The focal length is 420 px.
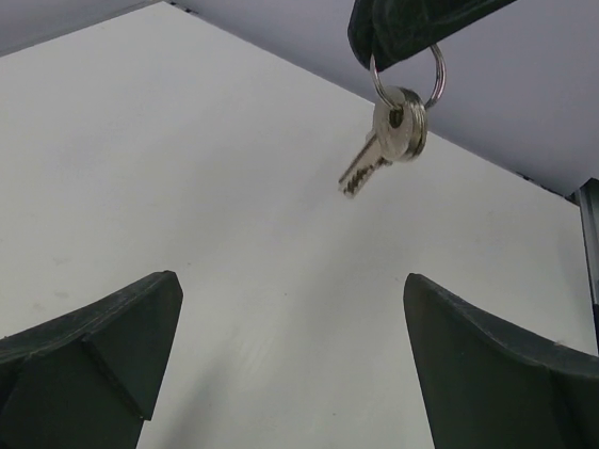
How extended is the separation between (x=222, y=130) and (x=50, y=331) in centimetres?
40.7

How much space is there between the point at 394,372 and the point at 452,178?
0.304 m

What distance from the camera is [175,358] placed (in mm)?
288

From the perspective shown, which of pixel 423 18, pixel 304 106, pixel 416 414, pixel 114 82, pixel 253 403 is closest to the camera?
pixel 423 18

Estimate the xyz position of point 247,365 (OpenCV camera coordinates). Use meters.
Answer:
(-0.037, 0.101, 0.298)

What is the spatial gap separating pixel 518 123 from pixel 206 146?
46.5cm

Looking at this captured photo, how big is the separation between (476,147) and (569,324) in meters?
0.335

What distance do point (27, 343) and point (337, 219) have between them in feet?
1.182

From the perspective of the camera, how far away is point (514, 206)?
54.0 cm

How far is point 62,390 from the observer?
7.8 cm

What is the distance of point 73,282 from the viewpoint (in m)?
0.304

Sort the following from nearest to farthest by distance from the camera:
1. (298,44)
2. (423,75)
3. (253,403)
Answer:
1. (253,403)
2. (423,75)
3. (298,44)

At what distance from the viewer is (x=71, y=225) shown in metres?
0.336

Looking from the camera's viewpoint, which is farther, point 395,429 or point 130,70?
point 130,70

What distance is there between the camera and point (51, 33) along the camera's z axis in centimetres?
53.7

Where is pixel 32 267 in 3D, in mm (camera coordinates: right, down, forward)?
(-195, 31, 303)

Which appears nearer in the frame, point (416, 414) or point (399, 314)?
point (416, 414)

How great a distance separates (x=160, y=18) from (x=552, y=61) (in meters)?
0.550

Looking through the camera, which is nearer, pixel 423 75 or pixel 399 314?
pixel 399 314

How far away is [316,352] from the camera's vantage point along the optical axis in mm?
320

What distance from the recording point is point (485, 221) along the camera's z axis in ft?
1.637

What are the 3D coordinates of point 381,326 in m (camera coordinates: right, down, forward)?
(0.070, 0.087, 0.353)

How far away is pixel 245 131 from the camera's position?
19.09 inches
